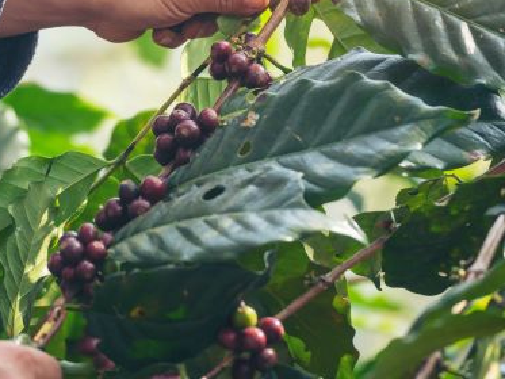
- Hey, how wide's the green leaf at pixel [322, 133]?
A. 3.2 cm
B. 6.6 cm
- B
- Say the depth of the green leaf at pixel [322, 133].
A. 50.8 cm
B. 98.6 cm
C. 191.3 cm
D. 371.3 cm
- B
- What is the true length of the green leaf at pixel [322, 133], not its size in pixels?
A. 8.1 cm
B. 17.0 cm
C. 75.1 cm
D. 35.7 cm
- B
